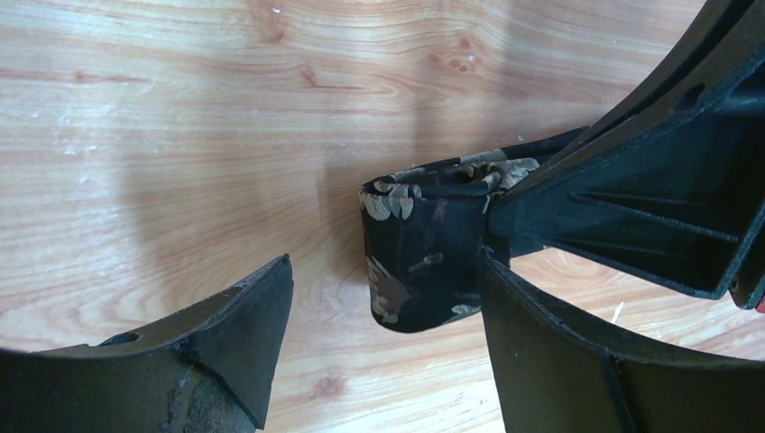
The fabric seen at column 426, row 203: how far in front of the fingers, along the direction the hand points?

1.1 cm.

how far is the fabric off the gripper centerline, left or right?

1.4 cm to the right.

